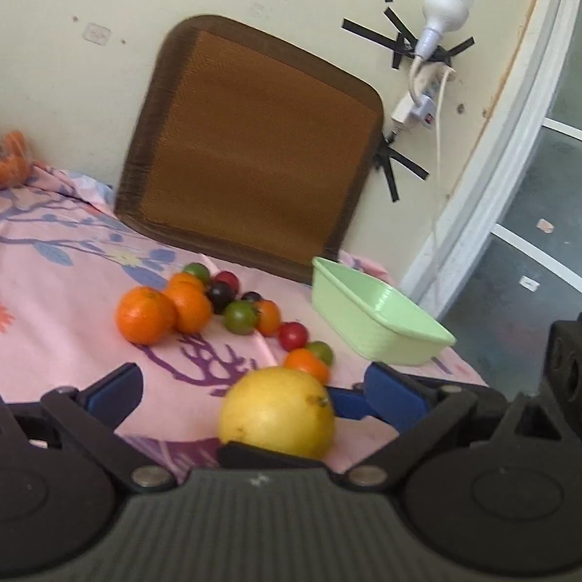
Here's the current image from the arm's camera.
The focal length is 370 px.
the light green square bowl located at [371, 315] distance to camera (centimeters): 35.9
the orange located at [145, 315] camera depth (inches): 8.8
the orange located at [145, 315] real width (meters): 0.038
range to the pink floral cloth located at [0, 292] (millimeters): 198
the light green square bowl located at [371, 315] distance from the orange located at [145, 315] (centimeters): 23.0
